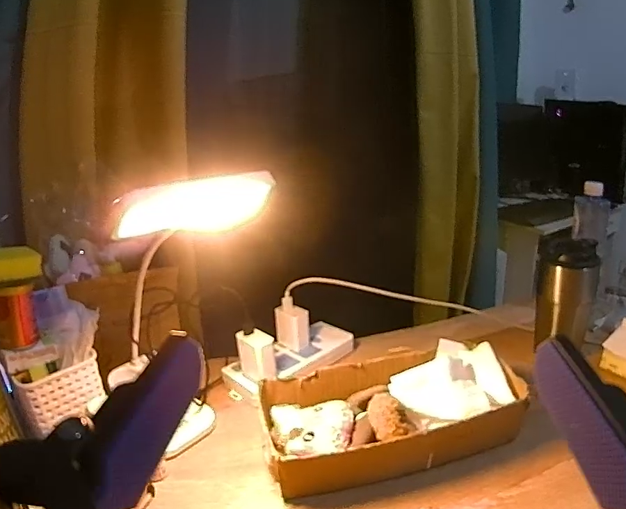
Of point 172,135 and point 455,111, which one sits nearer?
point 172,135

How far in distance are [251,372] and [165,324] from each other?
0.416ft

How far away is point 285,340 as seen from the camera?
590mm

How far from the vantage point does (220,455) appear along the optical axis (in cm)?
42.3

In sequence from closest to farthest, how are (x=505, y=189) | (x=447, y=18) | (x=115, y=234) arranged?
(x=115, y=234) < (x=447, y=18) < (x=505, y=189)

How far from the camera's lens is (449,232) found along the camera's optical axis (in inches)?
43.38

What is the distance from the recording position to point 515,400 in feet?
1.222

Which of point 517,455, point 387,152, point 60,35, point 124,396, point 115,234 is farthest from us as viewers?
point 387,152

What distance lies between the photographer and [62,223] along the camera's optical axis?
0.498 metres

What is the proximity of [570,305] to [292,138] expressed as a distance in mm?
716

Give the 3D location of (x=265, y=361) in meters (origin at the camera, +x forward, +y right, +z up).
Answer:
(0.500, -0.059, -0.129)

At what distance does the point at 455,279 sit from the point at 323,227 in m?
0.435

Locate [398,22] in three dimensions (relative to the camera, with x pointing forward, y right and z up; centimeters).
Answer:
(102.9, 22.4, 63.7)

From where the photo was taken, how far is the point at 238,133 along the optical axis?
896mm

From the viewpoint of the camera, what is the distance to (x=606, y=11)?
151.1 centimetres

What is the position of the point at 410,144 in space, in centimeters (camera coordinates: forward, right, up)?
(108.5, 25.6, 29.3)

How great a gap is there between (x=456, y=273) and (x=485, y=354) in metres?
0.763

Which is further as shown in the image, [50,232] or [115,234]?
[50,232]

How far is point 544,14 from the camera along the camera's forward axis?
1.757m

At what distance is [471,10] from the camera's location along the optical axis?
0.970 m

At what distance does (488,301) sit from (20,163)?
1.296m

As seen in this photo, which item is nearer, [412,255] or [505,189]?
[412,255]

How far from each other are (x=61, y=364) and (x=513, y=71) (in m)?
1.799
